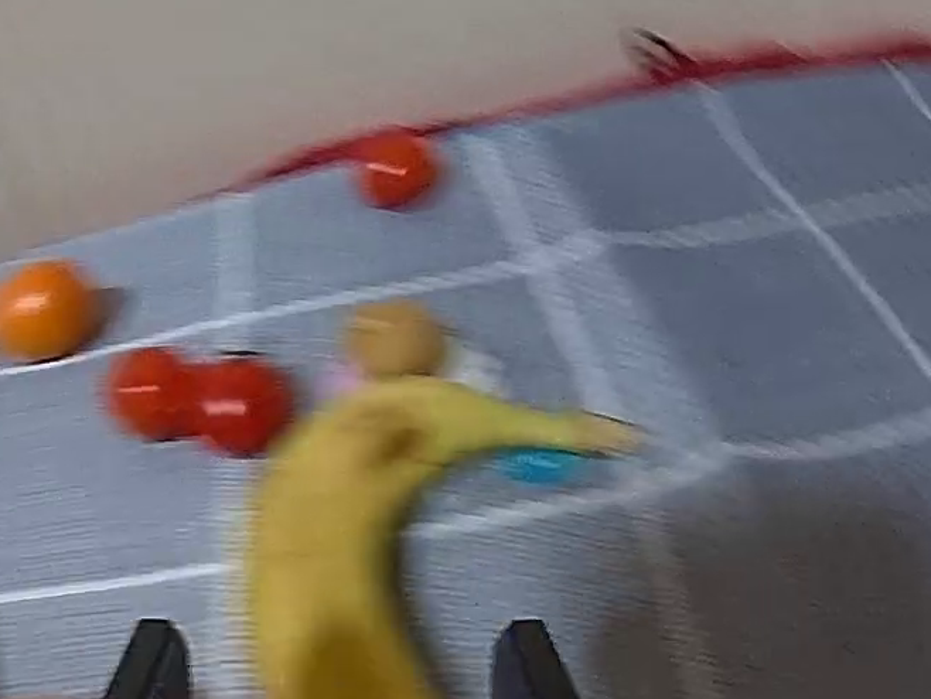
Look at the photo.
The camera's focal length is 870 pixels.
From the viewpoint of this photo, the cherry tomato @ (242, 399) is 24.1cm away.
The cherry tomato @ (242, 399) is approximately 2.7cm in width.
